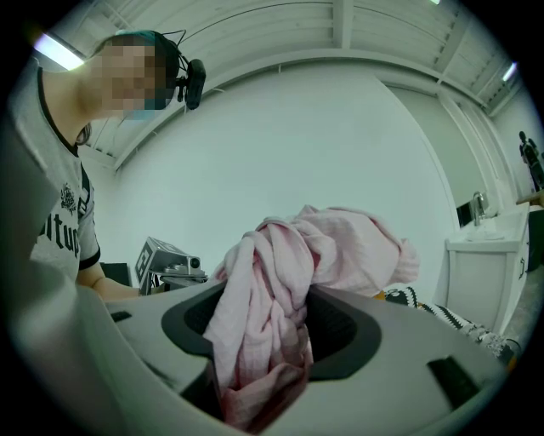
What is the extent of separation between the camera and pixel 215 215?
0.848 m

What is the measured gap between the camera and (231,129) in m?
0.843

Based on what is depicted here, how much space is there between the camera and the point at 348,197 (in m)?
0.713

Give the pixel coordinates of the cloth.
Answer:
(280, 289)

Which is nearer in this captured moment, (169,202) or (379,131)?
(379,131)

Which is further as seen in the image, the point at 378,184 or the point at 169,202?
the point at 169,202

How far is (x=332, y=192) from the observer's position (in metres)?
0.745

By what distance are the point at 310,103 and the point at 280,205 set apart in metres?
0.839

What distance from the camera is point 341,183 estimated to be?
74.2cm

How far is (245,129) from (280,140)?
28.8 centimetres

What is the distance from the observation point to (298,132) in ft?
2.557

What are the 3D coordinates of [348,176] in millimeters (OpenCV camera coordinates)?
(484, -261, 735)

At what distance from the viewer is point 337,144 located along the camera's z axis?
0.739 meters

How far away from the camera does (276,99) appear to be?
2.666 feet

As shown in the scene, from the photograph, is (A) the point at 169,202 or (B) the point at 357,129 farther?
(A) the point at 169,202

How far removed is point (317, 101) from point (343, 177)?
2.146ft

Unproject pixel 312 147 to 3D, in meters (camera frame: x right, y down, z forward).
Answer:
(0.262, -0.457, 0.763)

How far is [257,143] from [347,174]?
2.096 feet
